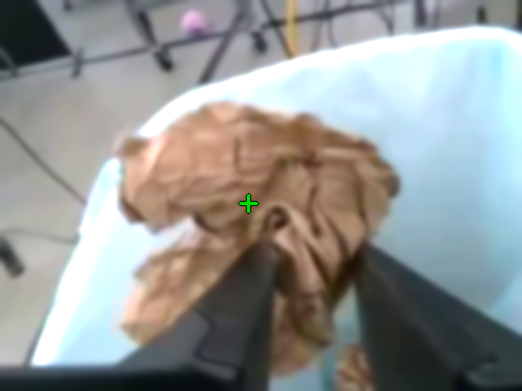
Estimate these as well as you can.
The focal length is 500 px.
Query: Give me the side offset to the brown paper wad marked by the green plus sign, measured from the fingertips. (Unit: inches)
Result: 0.6 inches left
